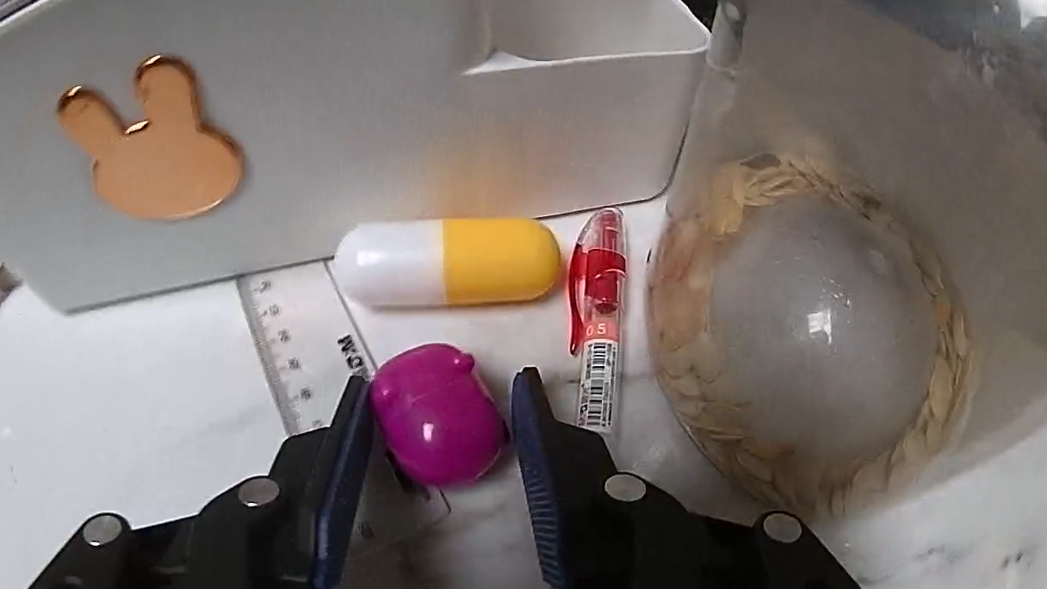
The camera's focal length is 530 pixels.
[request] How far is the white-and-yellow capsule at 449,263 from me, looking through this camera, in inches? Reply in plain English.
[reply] Measured from the camera, the white-and-yellow capsule at 449,263 is 5.1 in away.
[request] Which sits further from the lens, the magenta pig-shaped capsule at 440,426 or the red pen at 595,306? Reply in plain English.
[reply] When the red pen at 595,306 and the magenta pig-shaped capsule at 440,426 are compared by camera distance, the farther is the red pen.
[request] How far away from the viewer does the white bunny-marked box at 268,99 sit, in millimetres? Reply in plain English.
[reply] The range from the camera to the white bunny-marked box at 268,99 is 105 mm.
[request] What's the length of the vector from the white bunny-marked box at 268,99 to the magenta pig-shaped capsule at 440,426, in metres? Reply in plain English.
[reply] A string stretched from the white bunny-marked box at 268,99 to the magenta pig-shaped capsule at 440,426 would measure 0.079 m.
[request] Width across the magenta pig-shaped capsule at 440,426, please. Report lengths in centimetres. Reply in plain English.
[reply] Measured across, the magenta pig-shaped capsule at 440,426 comes to 2.6 cm.
